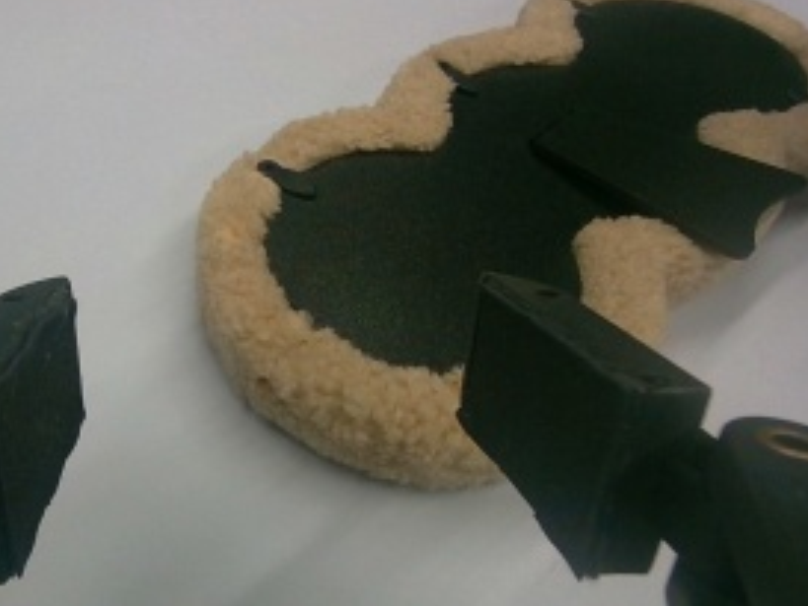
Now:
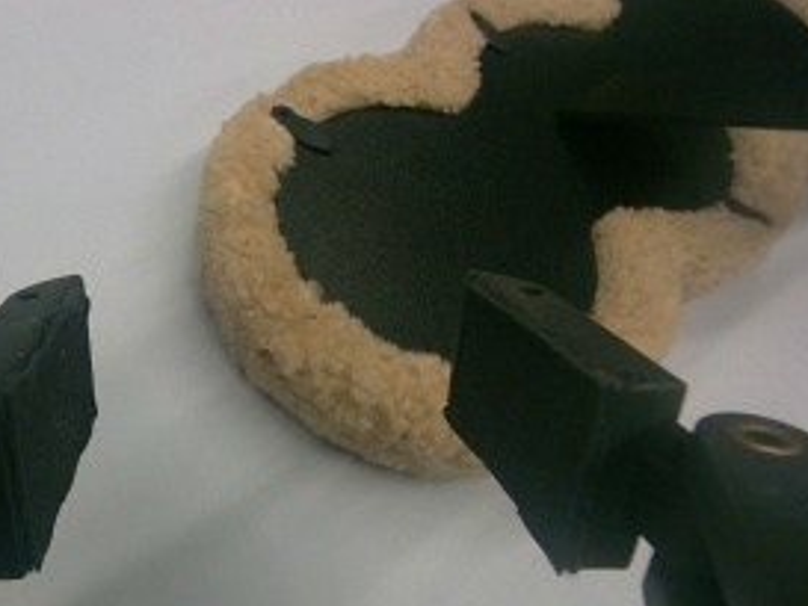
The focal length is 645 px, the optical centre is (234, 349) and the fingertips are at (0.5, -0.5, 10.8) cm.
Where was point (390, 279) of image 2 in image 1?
[377, 303]
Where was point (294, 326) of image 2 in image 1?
[287, 352]
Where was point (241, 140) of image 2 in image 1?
[229, 193]
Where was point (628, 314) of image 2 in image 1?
[613, 315]
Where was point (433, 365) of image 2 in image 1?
[422, 376]
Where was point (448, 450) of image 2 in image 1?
[445, 456]
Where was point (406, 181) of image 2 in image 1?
[388, 215]
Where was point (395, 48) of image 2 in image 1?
[370, 100]
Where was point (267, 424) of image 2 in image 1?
[274, 449]
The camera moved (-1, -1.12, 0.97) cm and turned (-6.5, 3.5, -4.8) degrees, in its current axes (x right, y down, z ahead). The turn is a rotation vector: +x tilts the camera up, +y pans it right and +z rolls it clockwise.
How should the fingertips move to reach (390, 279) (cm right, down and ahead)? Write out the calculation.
Same point in image 1: (377, 303)
Lens distortion: small
With the camera's turn undone = (377, 303) rotated by (6.5, -3.5, 4.8) degrees = (344, 240)
Disparity in x = 344 − 390 = -46 px
Pixels from centre = 344 − 234 = 110 px
Depth = (focal length × move right − pixels from centre × move ahead) / disparity = (645 × (-1) − 110 × 0.97) / (-46) = (-645 − 106.7) / (-46) = -751.7 / (-46) = 16.3 cm
Right of the camera = (x − centre x) × depth / focal length = (390 − 234) × 16.3 / 645 = 3.9 cm
Down from the camera = (y − centre y) × depth / focal length = (279 − 349) × 16.3 / 645 = -1.8 cm
Offset = (right, down, depth) − fingertips = (3.9, -1.8, 16.3) − (0.5, -0.5, 10.8) = (3.4, -1.3, 5.5) cm
Would closing now pinch that exact spot? no
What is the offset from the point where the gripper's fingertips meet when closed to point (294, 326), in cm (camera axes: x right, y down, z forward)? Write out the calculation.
Same point in image 1: (287, 352)
Lens distortion: small
With the camera's turn undone = (287, 352) rotated by (6.5, -3.5, 4.8) degrees = (250, 282)
Disparity in x = 250 − 294 = -44 px
Pixels from centre = 250 − 234 = 16 px
Depth = (focal length × move right − pixels from centre × move ahead) / disparity = (645 × (-1) − 16 × 0.97) / (-44) = (-645 − 15.52) / (-44) = -660.52 / (-44) = 15.0 cm
Right of the camera = (x − centre x) × depth / focal length = (294 − 234) × 15.0 / 645 = 1.4 cm
Down from the camera = (y − centre y) × depth / focal length = (326 − 349) × 15.0 / 645 = -0.5 cm
Offset = (right, down, depth) − fingertips = (1.4, -0.5, 15.0) − (0.5, -0.5, 10.8) = (0.9, 0.0, 4.2) cm
Would closing now pinch that exact spot? no
